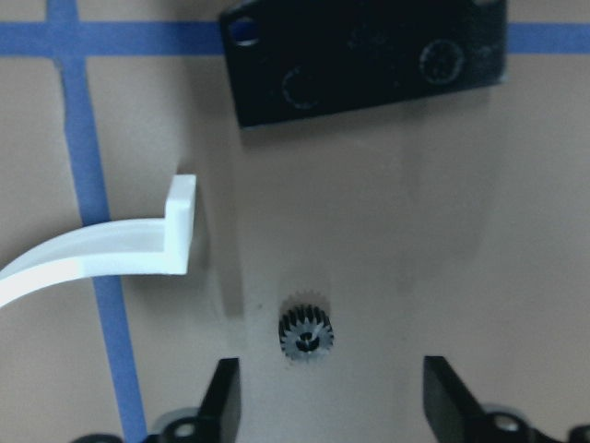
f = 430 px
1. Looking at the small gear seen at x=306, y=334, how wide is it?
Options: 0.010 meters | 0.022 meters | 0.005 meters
0.022 meters
